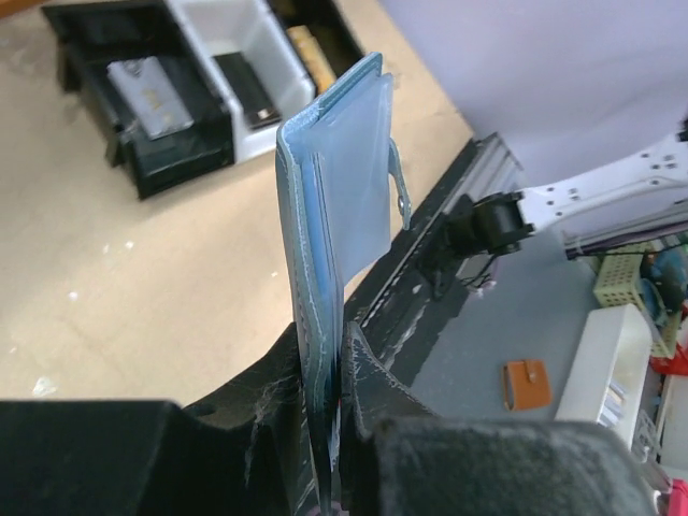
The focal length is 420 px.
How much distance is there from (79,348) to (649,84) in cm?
85.6

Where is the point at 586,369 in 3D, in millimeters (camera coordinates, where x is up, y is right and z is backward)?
(-201, 443, -774)

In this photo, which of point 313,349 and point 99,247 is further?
point 99,247

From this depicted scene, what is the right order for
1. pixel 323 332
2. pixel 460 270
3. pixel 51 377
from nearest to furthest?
pixel 323 332 < pixel 51 377 < pixel 460 270

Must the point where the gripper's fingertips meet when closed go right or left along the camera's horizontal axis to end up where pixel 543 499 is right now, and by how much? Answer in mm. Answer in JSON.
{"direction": "right", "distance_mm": 22}

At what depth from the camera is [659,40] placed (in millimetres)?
612

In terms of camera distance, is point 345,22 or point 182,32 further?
point 345,22

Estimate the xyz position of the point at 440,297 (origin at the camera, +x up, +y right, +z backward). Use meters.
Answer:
(-0.056, 0.142, -0.657)

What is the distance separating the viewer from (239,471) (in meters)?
0.048

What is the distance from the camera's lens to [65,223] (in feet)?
1.338

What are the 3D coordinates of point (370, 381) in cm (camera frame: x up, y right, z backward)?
(-2.6, 0.5, -9.2)

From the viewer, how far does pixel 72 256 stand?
1.329 feet

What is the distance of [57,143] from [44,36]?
0.121m

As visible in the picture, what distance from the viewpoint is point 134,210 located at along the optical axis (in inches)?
17.56

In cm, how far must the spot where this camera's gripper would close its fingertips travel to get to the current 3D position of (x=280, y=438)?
9.0

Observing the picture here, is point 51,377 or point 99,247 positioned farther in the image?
point 99,247

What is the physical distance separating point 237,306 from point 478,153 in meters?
0.583

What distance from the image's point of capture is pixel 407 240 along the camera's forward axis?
2.171ft

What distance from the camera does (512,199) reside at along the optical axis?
57.2 cm

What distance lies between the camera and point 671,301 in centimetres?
93.8

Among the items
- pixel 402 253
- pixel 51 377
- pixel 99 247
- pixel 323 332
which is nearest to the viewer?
pixel 323 332

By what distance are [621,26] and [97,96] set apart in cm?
71.8

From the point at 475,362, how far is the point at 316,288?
625mm

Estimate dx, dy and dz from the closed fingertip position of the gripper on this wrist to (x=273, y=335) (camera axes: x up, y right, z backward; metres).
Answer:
(-0.064, -0.083, -0.352)

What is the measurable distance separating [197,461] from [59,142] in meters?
0.498

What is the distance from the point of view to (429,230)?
26.99 inches

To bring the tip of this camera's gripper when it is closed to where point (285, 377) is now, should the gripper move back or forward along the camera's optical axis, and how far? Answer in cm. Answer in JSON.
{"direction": "back", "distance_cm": 5.5}
